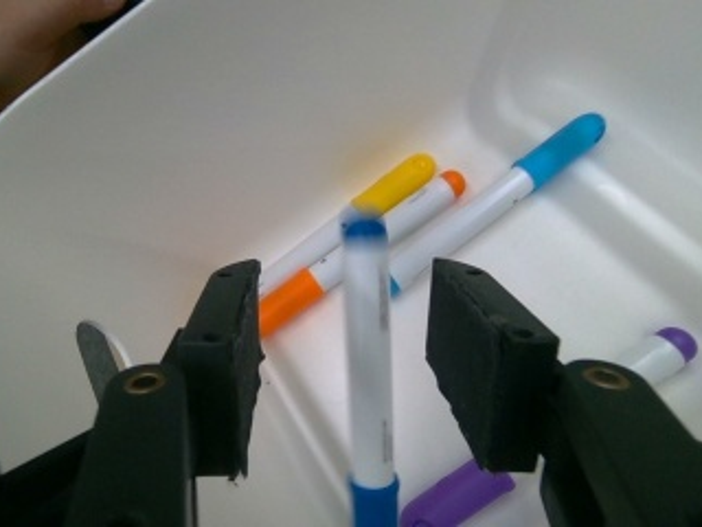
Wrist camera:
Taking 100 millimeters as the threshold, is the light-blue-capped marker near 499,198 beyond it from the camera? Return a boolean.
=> True
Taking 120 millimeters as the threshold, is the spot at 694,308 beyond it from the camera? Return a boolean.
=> True
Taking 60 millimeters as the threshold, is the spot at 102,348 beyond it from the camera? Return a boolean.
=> True
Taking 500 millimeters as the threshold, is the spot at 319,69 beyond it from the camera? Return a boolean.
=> False
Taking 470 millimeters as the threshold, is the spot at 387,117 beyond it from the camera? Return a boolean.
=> False
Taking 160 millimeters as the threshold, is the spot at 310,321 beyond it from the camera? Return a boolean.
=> True
